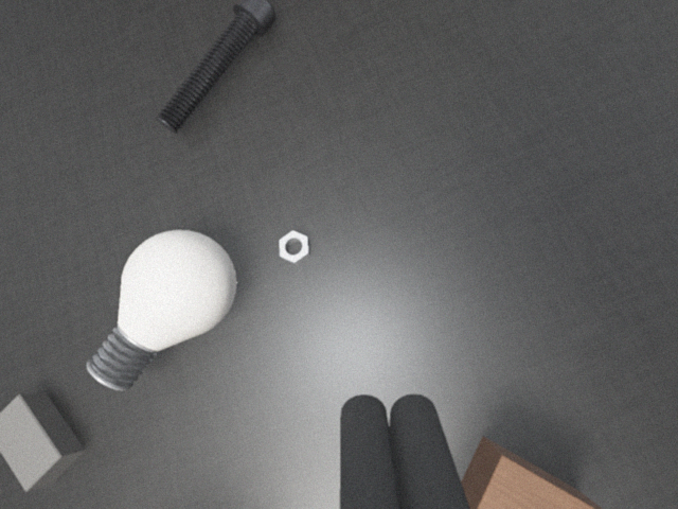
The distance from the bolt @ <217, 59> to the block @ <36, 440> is 241 mm.
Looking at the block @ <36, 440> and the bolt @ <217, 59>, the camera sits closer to the block.
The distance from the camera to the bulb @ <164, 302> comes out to 208 mm.
